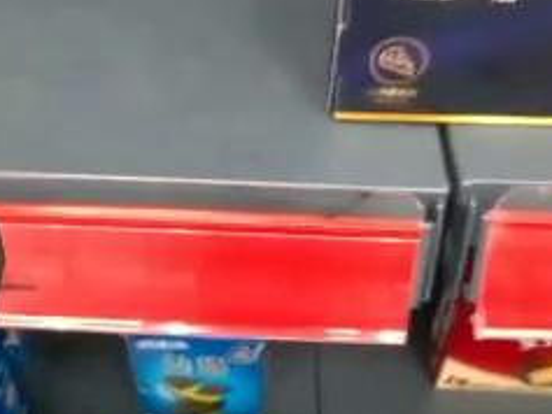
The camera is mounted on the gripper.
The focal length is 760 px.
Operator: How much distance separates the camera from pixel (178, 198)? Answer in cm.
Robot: 22.4 centimeters
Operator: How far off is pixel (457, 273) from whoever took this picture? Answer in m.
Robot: 0.239 meters
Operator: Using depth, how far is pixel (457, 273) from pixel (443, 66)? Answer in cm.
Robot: 6.3 centimeters
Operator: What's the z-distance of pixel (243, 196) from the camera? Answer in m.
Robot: 0.224 meters
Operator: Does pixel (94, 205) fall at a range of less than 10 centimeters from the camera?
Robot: No
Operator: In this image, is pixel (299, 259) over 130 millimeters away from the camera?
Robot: Yes
